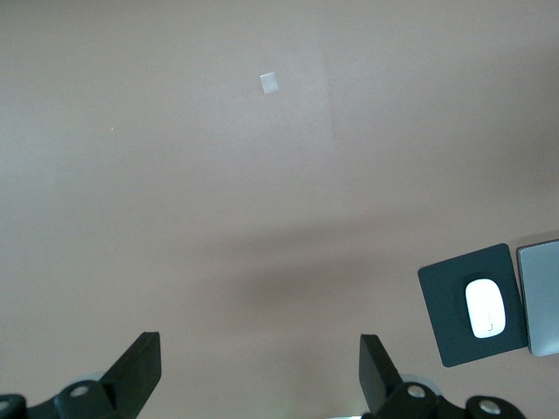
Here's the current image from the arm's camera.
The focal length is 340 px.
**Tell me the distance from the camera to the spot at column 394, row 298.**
I'd estimate 61.0 centimetres.

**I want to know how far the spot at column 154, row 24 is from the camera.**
Roughly 54.1 centimetres from the viewpoint.

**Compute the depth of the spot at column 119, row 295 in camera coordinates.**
Estimated at 63.3 centimetres.

